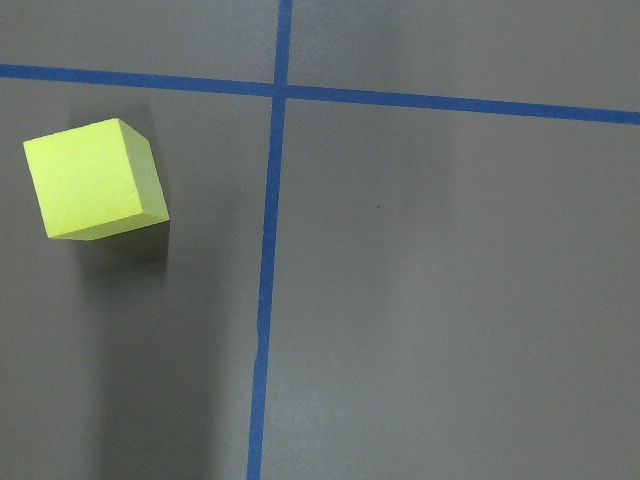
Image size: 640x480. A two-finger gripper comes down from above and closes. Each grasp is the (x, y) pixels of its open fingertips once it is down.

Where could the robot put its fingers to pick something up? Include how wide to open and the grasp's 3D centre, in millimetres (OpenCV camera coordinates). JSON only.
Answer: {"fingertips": [[99, 248], [129, 119]], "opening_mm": 90, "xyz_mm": [-139, -37, 313]}

